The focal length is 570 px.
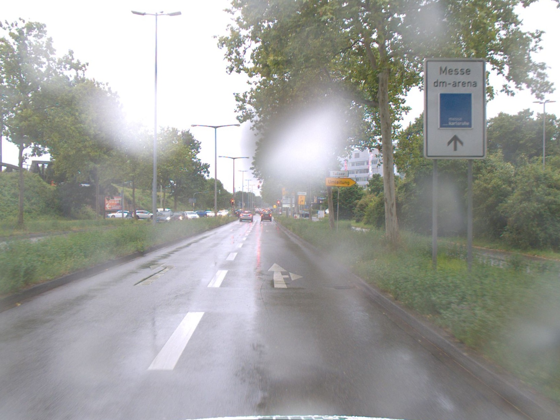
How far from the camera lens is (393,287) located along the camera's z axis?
31.6 ft

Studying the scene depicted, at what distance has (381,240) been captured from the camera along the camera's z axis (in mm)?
18684

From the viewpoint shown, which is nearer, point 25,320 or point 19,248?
point 25,320

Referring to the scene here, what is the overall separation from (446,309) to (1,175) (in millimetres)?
71470

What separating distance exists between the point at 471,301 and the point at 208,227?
121 feet

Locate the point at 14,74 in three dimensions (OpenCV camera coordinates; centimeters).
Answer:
(-1508, -735, 3190)

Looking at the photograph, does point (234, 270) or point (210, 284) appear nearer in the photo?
point (210, 284)

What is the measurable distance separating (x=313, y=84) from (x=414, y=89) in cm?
945

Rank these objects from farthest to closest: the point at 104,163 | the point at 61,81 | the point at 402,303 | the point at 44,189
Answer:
the point at 44,189 > the point at 104,163 > the point at 61,81 > the point at 402,303

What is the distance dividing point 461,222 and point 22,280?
95.8 ft

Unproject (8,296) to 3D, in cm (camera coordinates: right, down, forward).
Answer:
(-420, 127, 869)

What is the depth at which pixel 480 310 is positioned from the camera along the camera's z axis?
595cm

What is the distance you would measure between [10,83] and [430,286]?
1293 inches

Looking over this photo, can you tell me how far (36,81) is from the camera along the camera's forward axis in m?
29.4

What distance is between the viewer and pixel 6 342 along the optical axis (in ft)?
28.1

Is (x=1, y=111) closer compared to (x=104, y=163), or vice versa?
(x=1, y=111)

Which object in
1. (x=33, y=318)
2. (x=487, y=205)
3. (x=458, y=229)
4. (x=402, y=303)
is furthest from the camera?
(x=458, y=229)

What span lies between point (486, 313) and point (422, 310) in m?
2.00

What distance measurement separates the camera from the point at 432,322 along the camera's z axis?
7344mm

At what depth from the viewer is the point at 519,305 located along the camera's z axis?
5.79 meters

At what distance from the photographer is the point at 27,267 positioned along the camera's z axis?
9697 mm

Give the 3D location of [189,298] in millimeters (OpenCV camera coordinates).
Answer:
(-1549, 1429, 9633)

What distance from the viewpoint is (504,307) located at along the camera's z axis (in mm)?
5837
